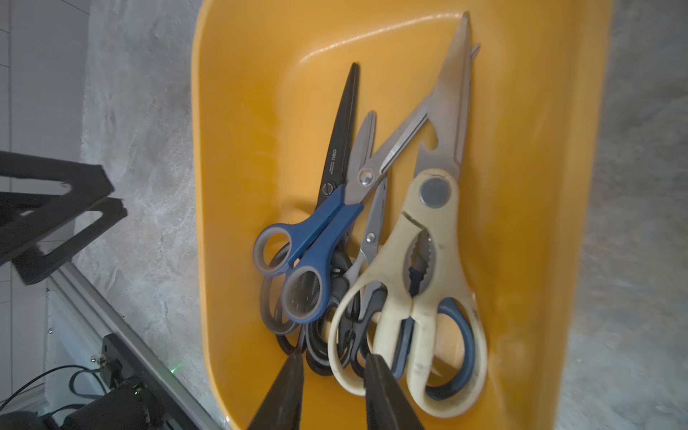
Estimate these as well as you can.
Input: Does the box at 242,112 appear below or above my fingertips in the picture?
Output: In the picture, the box at 242,112 is above the fingertips.
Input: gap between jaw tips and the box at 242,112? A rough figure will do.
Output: My estimate: 6 inches.
